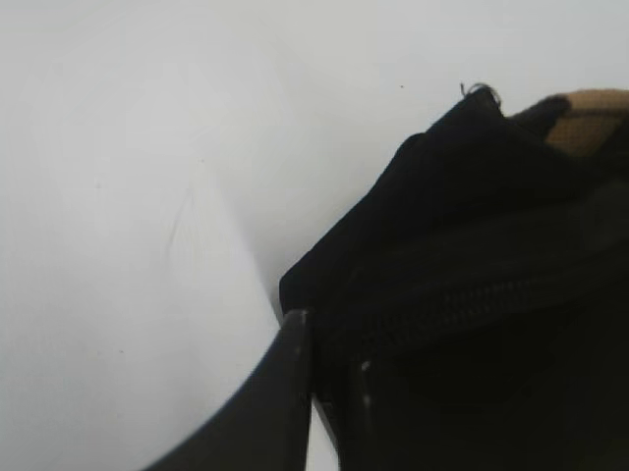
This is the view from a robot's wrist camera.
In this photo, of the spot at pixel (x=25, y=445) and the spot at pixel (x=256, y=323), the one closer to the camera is the spot at pixel (x=25, y=445).
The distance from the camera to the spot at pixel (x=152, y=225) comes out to 12.3 inches.
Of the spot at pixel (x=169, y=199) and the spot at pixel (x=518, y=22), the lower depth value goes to the spot at pixel (x=169, y=199).
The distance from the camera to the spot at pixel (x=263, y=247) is 12.7 inches.
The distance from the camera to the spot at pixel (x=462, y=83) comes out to 18.2 inches.
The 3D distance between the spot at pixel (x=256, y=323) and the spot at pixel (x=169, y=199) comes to 4.1 inches.
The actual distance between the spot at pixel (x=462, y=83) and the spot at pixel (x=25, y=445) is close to 17.0 inches.
